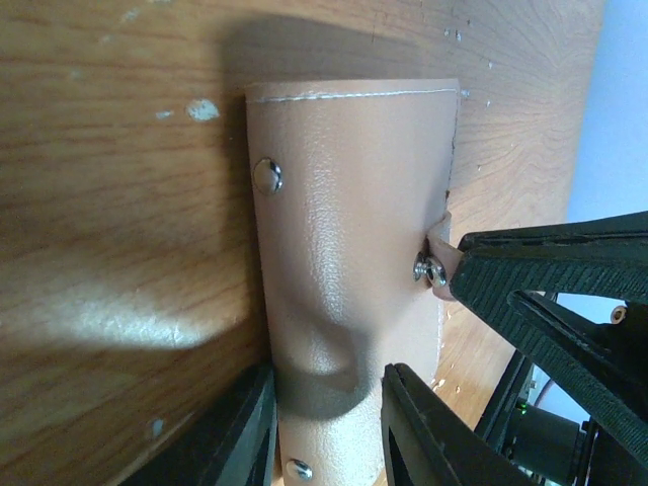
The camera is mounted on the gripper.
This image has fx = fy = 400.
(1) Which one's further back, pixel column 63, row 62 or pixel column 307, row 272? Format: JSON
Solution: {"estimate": "pixel column 307, row 272"}
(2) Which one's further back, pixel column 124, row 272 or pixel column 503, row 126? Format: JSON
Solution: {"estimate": "pixel column 503, row 126"}
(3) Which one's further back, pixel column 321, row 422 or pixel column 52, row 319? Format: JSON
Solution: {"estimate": "pixel column 321, row 422"}
